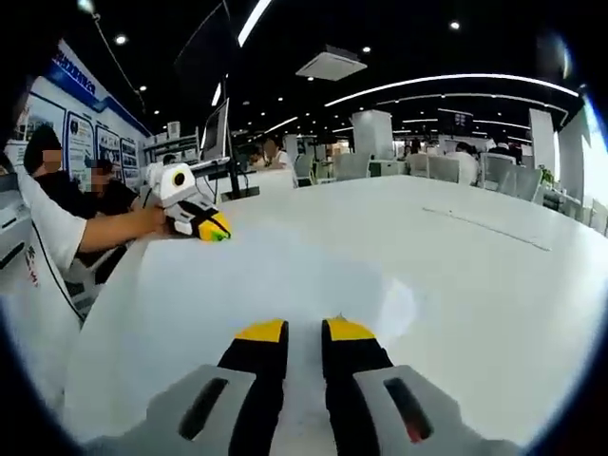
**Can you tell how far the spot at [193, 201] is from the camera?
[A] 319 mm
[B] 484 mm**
[A]

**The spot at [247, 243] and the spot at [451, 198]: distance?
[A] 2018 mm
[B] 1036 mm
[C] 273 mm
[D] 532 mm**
[D]

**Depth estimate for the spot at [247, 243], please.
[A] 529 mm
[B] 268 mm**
[B]

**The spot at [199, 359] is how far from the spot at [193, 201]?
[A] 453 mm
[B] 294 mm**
[B]

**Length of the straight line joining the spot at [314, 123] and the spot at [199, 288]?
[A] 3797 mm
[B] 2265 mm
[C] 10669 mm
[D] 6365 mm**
[D]

